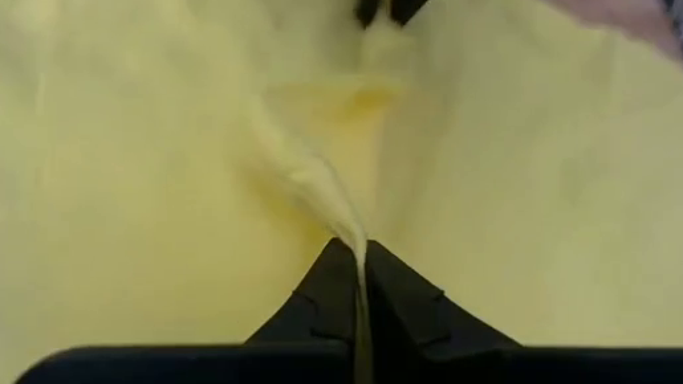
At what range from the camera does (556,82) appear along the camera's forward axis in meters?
0.258

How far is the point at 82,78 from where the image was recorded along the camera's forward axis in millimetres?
171

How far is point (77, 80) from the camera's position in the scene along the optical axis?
0.170 m

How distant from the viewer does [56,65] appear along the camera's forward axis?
170mm

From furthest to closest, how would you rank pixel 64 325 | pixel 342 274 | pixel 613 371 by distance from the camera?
1. pixel 64 325
2. pixel 342 274
3. pixel 613 371

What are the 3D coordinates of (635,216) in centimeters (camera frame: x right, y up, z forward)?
(15.7, -1.3, 23.4)

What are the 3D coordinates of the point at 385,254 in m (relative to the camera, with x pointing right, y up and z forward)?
(0.010, -0.014, 0.096)

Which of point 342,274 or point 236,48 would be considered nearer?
point 342,274

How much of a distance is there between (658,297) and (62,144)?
278mm

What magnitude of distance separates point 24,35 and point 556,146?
26.0cm

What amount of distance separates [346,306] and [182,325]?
0.325 feet

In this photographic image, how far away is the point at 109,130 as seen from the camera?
6.55 inches

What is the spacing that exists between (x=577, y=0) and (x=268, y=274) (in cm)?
28.7

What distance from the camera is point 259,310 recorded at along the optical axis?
156 mm

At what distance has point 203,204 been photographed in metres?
0.166

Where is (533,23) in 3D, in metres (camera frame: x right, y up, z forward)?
(0.122, 0.107, 0.274)

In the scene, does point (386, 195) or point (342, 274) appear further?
point (386, 195)

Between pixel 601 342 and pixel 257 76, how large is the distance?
0.643 feet

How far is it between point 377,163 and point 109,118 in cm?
11.4

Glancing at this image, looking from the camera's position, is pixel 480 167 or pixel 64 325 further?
pixel 480 167

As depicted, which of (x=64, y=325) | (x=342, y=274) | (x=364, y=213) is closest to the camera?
(x=342, y=274)

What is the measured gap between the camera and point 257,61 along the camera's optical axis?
0.648ft

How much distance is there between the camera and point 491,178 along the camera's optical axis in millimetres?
215
